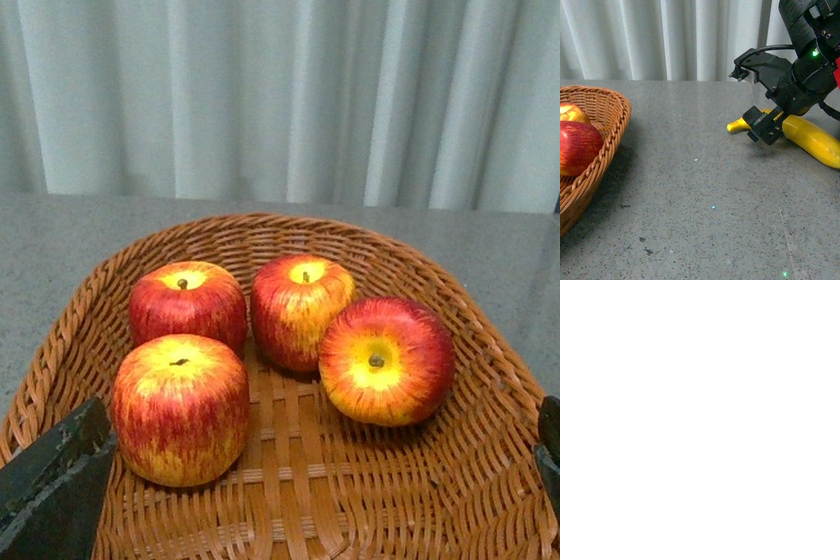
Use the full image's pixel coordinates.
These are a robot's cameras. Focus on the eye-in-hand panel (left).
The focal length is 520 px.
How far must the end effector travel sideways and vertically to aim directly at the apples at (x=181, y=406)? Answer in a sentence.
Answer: You'd go 1.8 inches left and 3.4 inches down.
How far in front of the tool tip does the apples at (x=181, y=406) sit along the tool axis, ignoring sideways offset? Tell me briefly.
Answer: Around 3.7 inches to go.
